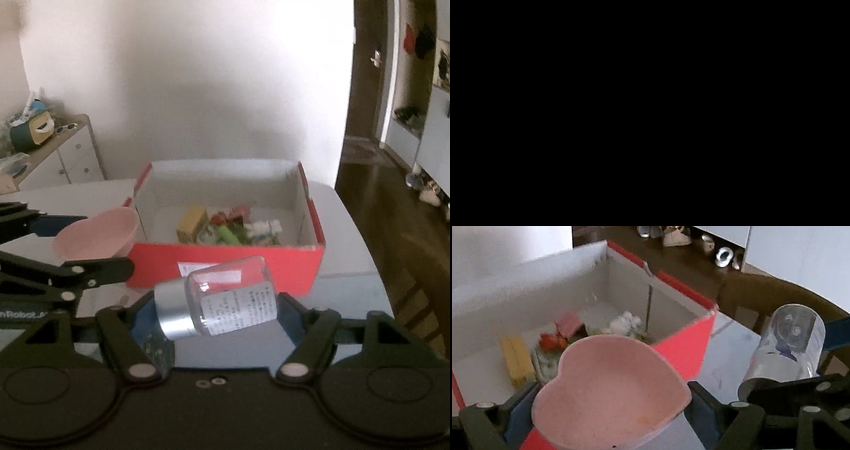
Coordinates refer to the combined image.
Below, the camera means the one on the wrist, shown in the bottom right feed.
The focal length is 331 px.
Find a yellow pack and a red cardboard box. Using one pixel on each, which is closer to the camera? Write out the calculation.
Yellow pack: pixel (516, 361), depth ≈ 36.9 cm
Red cardboard box: pixel (685, 350), depth ≈ 33.5 cm
Compare the depths: 33.5 < 36.9
Closer: red cardboard box
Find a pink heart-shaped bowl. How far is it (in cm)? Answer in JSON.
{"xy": [610, 396], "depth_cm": 13.9}
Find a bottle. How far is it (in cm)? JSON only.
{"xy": [787, 350], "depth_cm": 15.6}
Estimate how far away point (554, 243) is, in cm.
132.2
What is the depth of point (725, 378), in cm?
39.4
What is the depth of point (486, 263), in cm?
115.6
